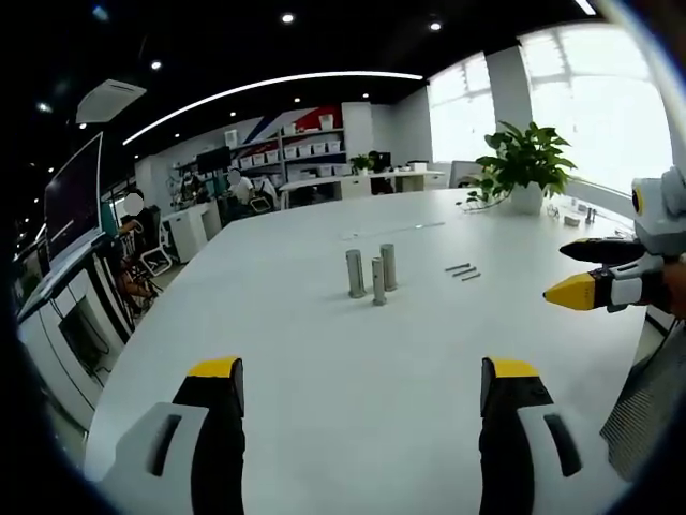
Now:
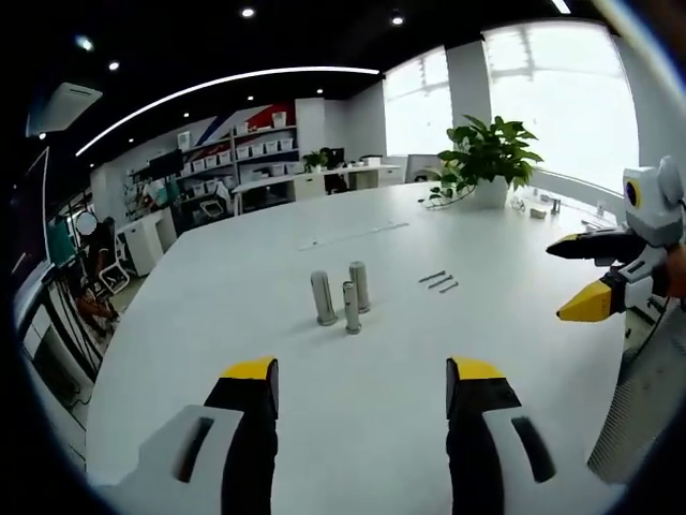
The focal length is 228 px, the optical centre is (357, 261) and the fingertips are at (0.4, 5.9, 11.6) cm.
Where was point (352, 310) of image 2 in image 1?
[379, 284]
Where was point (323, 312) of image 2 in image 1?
[354, 287]
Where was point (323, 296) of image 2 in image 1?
[355, 272]
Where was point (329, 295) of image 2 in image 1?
[361, 272]
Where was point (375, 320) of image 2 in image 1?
[401, 296]
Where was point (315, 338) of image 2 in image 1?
[345, 308]
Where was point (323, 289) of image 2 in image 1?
[356, 265]
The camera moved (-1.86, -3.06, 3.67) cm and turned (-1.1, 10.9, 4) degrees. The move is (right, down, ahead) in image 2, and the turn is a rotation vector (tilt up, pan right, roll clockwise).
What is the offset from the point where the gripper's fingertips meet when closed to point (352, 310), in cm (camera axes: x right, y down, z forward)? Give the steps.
In image 1: (379, 284)
Lens distortion: small
Corrected for the turn = (379, 284) rotated by (1.1, -10.9, -4) degrees = (337, 279)
Disparity in y = 279 - 310 = -31 px
Pixels from centre = 279 - 261 = 18 px
Depth = (focal length * move down - pixels from centre * move ahead) / disparity = (228 * (-3.06) - 18 * 3.67) / (-31) = (-697.68 - 66.06) / (-31) = -763.74 / (-31) = 24.6 cm
Right of the camera = (x - centre x) * depth / focal length = (352 - 357) * 24.6 / 228 = -0.5 cm
Down from the camera = (y - centre y) * depth / focal length = (310 - 261) * 24.6 / 228 = 5.3 cm
From the fingertips = (right, down, depth) - fingertips = (-0.5, 5.3, 24.6) - (0.4, 5.9, 11.6) = (-0.9, -0.6, 13.0) cm
Between the fingers? no
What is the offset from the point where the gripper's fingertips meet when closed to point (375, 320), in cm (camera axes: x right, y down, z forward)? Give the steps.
In image 1: (401, 296)
Lens distortion: small
Corrected for the turn = (401, 296) rotated by (1.1, -10.9, -4) degrees = (359, 289)
Disparity in y = 289 - 320 = -31 px
Pixels from centre = 289 - 261 = 28 px
Depth = (focal length * move down - pixels from centre * move ahead) / disparity = (228 * (-3.06) - 28 * 3.67) / (-31) = (-697.68 - 102.76) / (-31) = -800.44 / (-31) = 25.8 cm
Right of the camera = (x - centre x) * depth / focal length = (375 - 357) * 25.8 / 228 = 2.0 cm
Down from the camera = (y - centre y) * depth / focal length = (320 - 261) * 25.8 / 228 = 6.7 cm
From the fingertips = (right, down, depth) - fingertips = (2.0, 6.7, 25.8) - (0.4, 5.9, 11.6) = (1.6, 0.8, 14.2) cm
Between the fingers? no
